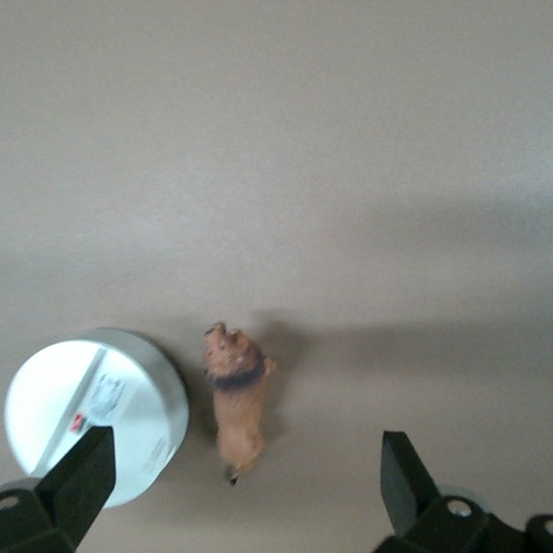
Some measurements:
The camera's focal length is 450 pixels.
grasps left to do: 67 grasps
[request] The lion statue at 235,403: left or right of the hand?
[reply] Left
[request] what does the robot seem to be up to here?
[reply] it looks like it's getting ready to pick up one of the items on the surface.
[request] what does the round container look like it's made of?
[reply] it looks like shiny metal, like a tin.
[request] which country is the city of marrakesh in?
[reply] morocco
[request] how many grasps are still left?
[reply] there are 67 grasps left to do.
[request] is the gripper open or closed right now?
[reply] it's open, with a wide gap between the two black fingers.
